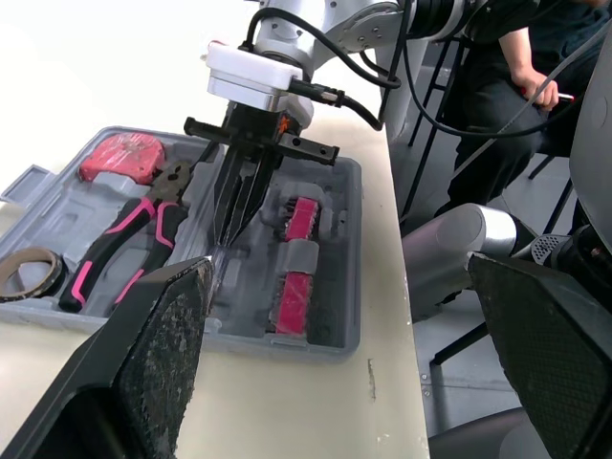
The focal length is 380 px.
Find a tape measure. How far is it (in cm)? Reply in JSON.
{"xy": [120, 157], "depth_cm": 31.6}
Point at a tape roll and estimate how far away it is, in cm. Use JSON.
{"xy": [24, 270], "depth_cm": 23.5}
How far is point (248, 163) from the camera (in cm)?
26.7
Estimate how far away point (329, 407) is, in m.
0.211
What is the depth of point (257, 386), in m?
0.214
